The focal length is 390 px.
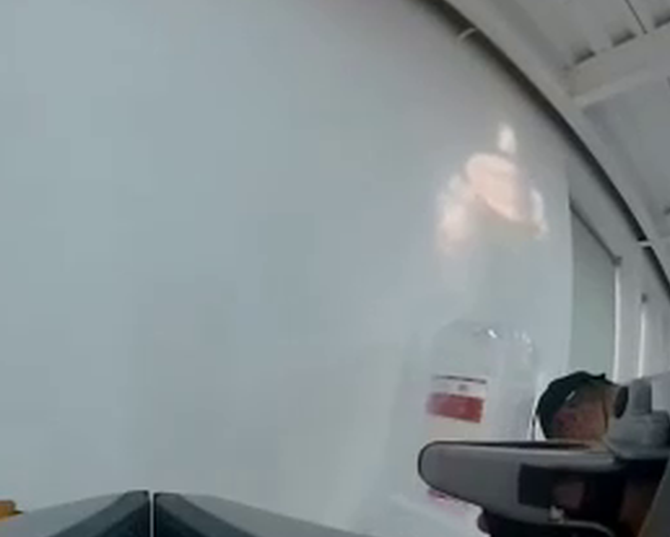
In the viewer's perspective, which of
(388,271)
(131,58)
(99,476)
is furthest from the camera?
(388,271)

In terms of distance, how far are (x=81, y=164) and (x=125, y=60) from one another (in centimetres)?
31.0

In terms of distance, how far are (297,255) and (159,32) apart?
0.69 metres

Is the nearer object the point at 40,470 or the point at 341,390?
the point at 40,470

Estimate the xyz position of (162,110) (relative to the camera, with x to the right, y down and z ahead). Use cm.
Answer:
(-38.1, -39.3, 85.2)

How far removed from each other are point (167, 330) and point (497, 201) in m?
1.45

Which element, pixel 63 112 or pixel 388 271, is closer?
pixel 63 112

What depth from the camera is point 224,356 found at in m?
0.86

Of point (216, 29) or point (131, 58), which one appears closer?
point (131, 58)

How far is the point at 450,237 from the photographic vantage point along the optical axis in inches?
57.90

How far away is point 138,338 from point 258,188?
0.48m

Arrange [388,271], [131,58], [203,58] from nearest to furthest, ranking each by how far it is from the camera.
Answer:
1. [131,58]
2. [203,58]
3. [388,271]

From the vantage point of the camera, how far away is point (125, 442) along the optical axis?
68.9 centimetres

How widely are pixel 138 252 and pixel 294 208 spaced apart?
43.5 centimetres

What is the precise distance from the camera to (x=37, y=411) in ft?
1.90

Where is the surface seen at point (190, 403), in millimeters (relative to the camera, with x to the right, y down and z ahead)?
(-299, 301, 797)

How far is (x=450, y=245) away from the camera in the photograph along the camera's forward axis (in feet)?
4.81

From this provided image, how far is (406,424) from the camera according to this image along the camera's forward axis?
113.2 centimetres

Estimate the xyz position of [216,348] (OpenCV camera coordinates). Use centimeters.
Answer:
(-25.6, 18.3, 85.4)

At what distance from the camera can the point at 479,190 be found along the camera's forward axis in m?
1.65

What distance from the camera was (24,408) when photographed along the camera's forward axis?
56.1cm

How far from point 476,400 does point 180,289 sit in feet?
2.45

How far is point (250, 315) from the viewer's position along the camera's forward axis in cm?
92.1
